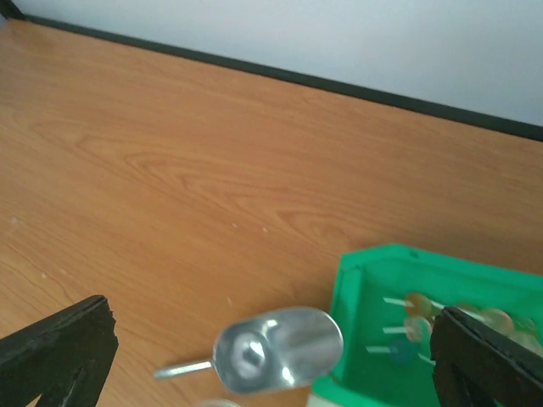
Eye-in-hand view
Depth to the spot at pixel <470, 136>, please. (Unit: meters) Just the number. 0.387
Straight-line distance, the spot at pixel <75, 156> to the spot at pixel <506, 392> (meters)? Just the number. 0.537
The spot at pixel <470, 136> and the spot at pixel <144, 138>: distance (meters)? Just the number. 0.423
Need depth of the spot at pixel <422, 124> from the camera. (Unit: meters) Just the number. 0.406
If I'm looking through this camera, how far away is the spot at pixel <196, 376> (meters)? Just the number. 0.313
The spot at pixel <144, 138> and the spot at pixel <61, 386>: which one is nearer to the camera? spot at pixel <61, 386>
